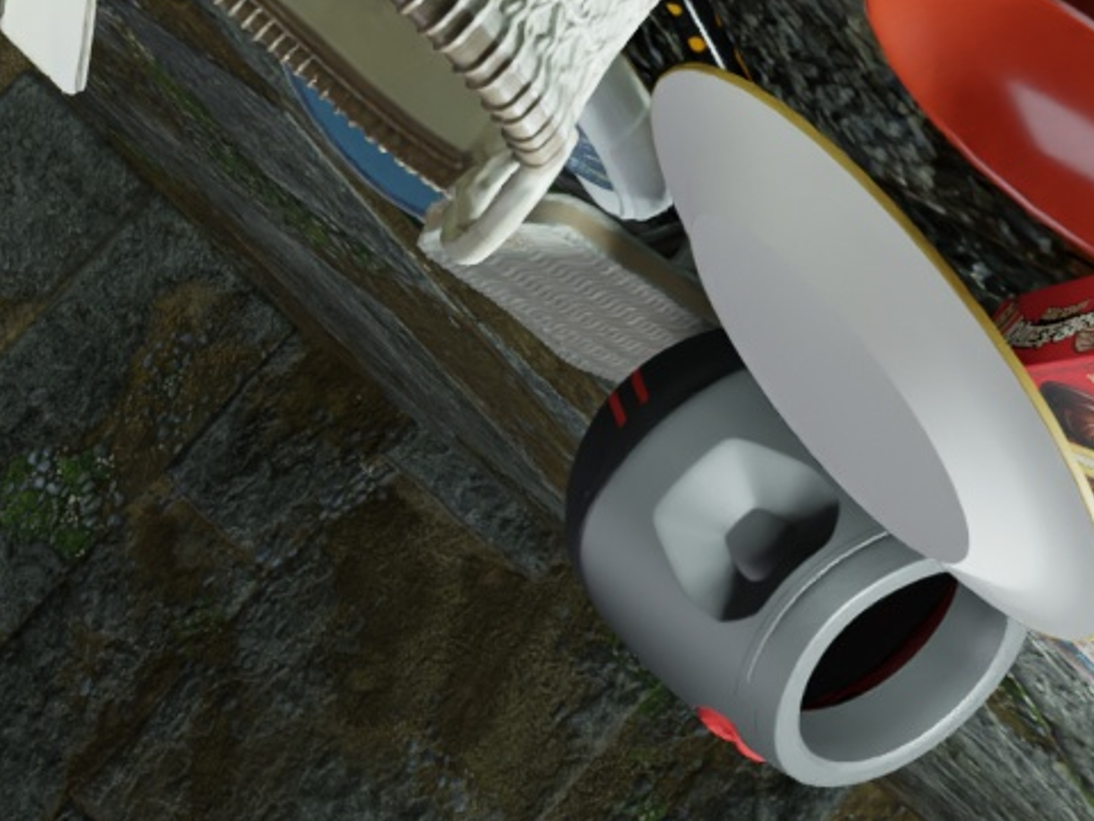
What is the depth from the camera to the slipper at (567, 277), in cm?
98.0
